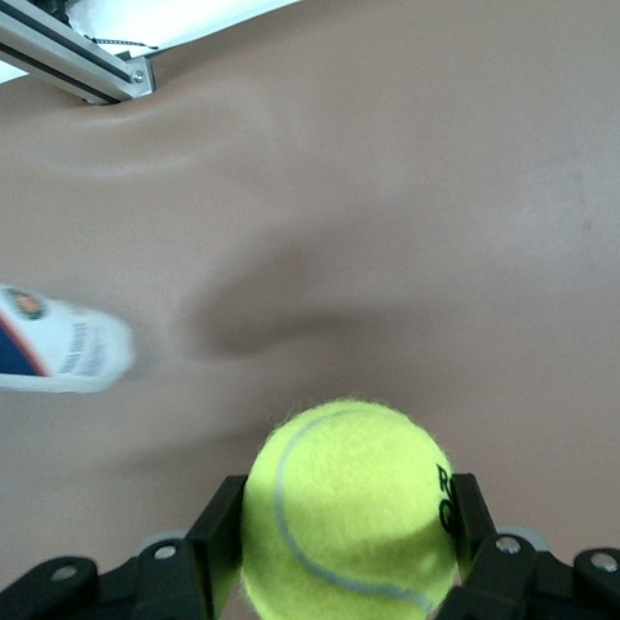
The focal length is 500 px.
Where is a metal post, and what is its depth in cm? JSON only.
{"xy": [13, 31], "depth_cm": 38.4}
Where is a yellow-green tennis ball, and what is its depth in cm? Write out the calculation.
Position in the image: (346, 504)
Edge pixels: (243, 510), (450, 510)
Size in pixels = 450 - 243 = 207 px
Physical size: about 5.7 cm
Distance = focal length * physical size / size in pixels = 500 * 5.7 / 207 = 13.8 cm
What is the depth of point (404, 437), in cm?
14.7
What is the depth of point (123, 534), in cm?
58.0
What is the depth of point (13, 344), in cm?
33.6
